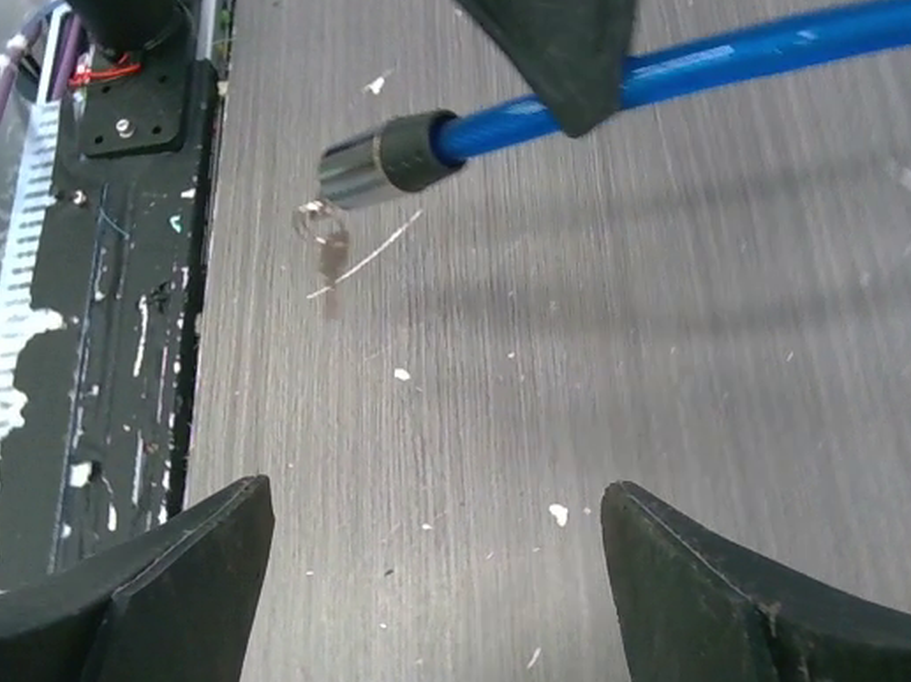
The remaining forward travel before the fingers are even with the metal end fitting at (386, 164) is 12.1 cm.
To be in line with the metal end fitting at (386, 164), the fingertips should slide 1.7 cm to the left.
